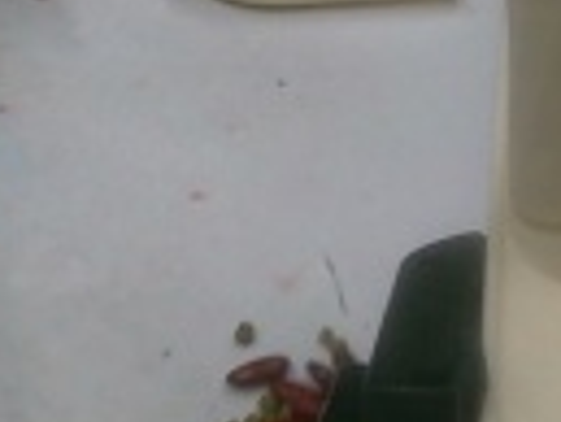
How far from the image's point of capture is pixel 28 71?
335 mm

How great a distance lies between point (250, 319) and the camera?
9.71 inches

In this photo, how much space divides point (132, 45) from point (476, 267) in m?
0.264

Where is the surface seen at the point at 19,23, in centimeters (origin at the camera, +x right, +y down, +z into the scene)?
(-8.4, -6.2, 35.6)

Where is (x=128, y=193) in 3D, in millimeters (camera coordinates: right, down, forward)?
(-40, -4, 287)

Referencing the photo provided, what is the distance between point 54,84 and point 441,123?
12.2 centimetres

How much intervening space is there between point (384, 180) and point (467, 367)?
0.210m

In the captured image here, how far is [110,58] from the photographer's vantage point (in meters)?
0.341

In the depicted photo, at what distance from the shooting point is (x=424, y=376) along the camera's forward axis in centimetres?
7.9

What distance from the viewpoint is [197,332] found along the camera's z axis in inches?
9.60

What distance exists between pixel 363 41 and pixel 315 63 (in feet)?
0.078

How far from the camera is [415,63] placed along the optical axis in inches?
13.38

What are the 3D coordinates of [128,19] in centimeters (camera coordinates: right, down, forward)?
(-5.0, -6.6, 35.9)

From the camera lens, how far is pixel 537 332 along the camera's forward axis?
88 millimetres

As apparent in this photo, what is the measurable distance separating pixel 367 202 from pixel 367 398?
204 millimetres

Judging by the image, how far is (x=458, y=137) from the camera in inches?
12.05

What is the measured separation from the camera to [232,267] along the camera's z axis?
0.262 meters

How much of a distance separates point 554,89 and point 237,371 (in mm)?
156
